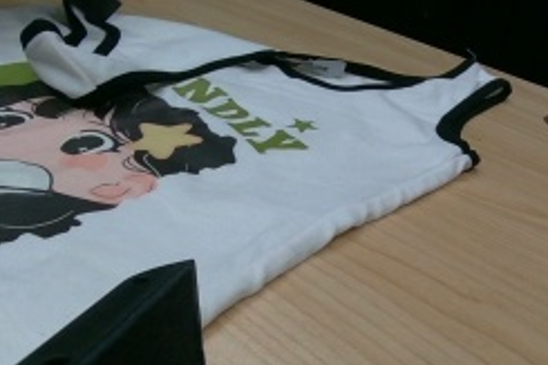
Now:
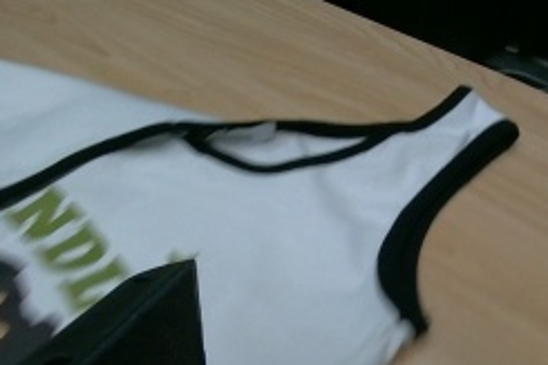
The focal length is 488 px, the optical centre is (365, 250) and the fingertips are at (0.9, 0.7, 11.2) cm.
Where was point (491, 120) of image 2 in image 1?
[491, 78]
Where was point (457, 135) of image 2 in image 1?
[471, 83]
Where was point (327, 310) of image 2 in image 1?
[413, 148]
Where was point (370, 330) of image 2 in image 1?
[444, 156]
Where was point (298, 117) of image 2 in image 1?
[359, 61]
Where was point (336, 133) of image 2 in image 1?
[386, 77]
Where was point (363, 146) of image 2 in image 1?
[408, 83]
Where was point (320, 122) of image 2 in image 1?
[375, 67]
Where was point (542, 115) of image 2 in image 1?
[521, 89]
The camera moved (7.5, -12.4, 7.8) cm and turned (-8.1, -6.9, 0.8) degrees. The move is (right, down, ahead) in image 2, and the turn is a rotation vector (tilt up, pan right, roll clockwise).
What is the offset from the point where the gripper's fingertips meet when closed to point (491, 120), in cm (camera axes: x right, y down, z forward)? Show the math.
Match in image 1: (491, 78)
Lens distortion: small
With the camera's turn undone = (491, 78) rotated by (8.1, 6.9, -0.8) degrees = (564, -16)
Shift in y = -16 - 120 = -136 px
Pixels from centre = -16 - 250 = -266 px
Depth = (focal length * move down - pixels from centre * move ahead) / shift = (488 * (-12.4) - (-266) * 7.8) / (-136) = (-6051.2 - (-2074.8)) / (-136) = -3976.4 / (-136) = 29.2 cm
Right of the camera = (x - centre x) * depth / focal length = (491 - 365) * 29.2 / 488 = 7.5 cm
Down from the camera = (y - centre y) * depth / focal length = (120 - 250) * 29.2 / 488 = -7.8 cm
From the fingertips = (right, down, depth) - fingertips = (7.5, -7.8, 29.2) - (0.9, 0.7, 11.2) = (6.6, -8.5, 18.0) cm
Between the fingers? no
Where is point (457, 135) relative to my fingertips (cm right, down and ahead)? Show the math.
Match in image 1: (471, 83)
Lens distortion: small
With the camera's turn undone = (471, 83) rotated by (8.1, 6.9, -0.8) degrees = (540, -8)
Shift in y = -8 - 135 = -143 px
Pixels from centre = -8 - 250 = -258 px
Depth = (focal length * move down - pixels from centre * move ahead) / shift = (488 * (-12.4) - (-258) * 7.8) / (-143) = (-6051.2 - (-2012.4)) / (-143) = -4038.8 / (-143) = 28.2 cm
Right of the camera = (x - centre x) * depth / focal length = (457 - 365) * 28.2 / 488 = 5.3 cm
Down from the camera = (y - centre y) * depth / focal length = (135 - 250) * 28.2 / 488 = -6.6 cm
From the fingertips = (right, down, depth) - fingertips = (5.3, -6.6, 28.2) - (0.9, 0.7, 11.2) = (4.4, -7.3, 17.0) cm
Between the fingers? no
